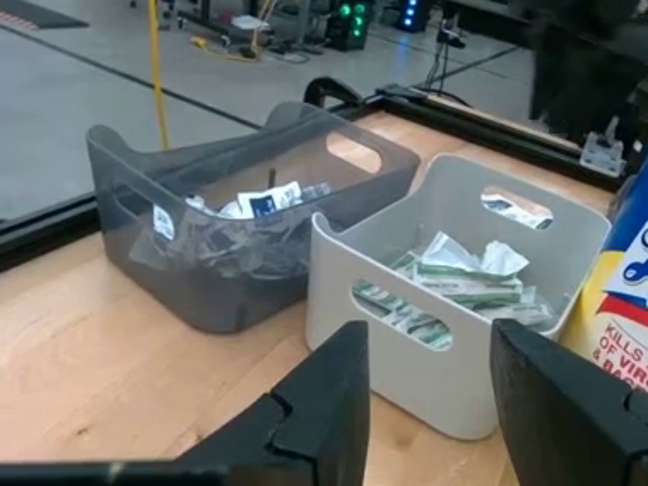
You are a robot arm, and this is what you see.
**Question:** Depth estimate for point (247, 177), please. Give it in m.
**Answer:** 0.434 meters.

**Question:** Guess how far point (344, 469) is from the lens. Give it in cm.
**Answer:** 7.6 centimeters.

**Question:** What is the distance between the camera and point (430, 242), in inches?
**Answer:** 17.0 inches.

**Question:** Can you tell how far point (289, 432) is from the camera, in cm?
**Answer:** 6.5 centimeters.

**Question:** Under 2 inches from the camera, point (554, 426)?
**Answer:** No.

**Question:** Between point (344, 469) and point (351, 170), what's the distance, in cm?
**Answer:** 38.4 centimeters.

